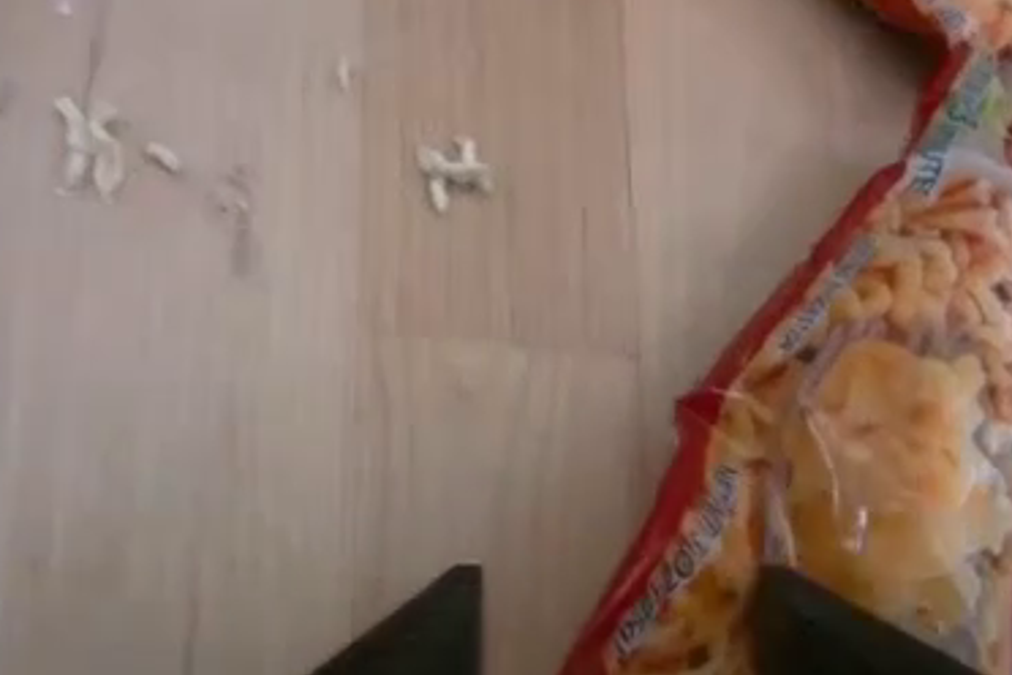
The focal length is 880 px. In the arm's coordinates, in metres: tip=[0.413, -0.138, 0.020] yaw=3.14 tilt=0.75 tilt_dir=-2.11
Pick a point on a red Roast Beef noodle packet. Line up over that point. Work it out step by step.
Red Roast Beef noodle packet: pixel (961, 494)
Spot straight below the gripper: (614, 598)
Gap right in the picture ≈ 0.030 m
Gap up in the picture ≈ 0.010 m
Picture right, in the arm's axes = (cos(yaw), sin(yaw)) = (cos(3.14), sin(3.14)) = (-1.000, 0.002)
Picture up, in the arm's axes = (-sin(yaw), cos(yaw)) = (-0.002, -1.000)
Move = gap right × picture right + gap up × picture up = 0.030 × (-1.000, 0.002) + 0.010 × (-0.002, -1.000) = (-0.030, -0.010) m
Goal = tip + move = (0.413, -0.138) + (-0.030, -0.010) = (0.383, -0.148) m
Distance to move = √((-0.030)² + (-0.010)²) = 0.032 m
Lined up to begin with (within 0.02 m)? 0.032 ≥ 0.02, so no
